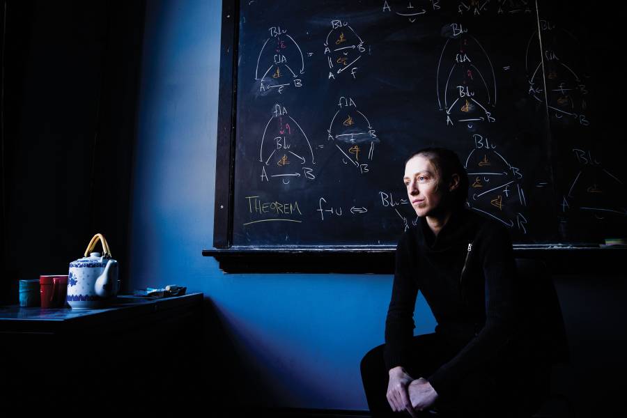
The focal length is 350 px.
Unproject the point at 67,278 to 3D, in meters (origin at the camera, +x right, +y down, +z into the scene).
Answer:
(-1.00, 0.28, 1.42)

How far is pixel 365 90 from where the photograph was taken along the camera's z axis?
2.01m

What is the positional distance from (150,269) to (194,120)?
0.95m

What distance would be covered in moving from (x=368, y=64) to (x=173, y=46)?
1.28 metres

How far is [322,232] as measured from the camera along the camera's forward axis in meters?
1.95

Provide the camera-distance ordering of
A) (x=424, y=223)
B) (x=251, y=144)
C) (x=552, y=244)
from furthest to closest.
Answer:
(x=251, y=144)
(x=552, y=244)
(x=424, y=223)

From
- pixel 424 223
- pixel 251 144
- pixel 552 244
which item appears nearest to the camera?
pixel 424 223

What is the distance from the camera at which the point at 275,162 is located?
205 cm

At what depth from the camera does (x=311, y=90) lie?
206 centimetres

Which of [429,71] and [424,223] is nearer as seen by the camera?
[424,223]

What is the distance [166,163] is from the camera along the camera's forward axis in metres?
2.19

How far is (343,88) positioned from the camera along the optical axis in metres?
2.03

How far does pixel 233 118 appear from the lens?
83.9 inches

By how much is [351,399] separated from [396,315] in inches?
31.1

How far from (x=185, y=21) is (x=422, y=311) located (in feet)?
7.60

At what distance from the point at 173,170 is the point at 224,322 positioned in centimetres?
98

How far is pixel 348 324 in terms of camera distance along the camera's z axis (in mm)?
1888

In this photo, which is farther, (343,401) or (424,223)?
(343,401)

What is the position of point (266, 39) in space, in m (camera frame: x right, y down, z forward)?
(-0.29, -1.05, 2.17)

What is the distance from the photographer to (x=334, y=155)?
1987 millimetres

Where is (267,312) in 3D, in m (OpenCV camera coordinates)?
(-0.26, 0.58, 1.97)

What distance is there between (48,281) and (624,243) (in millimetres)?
2549

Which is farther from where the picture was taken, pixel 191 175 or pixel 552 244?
pixel 191 175
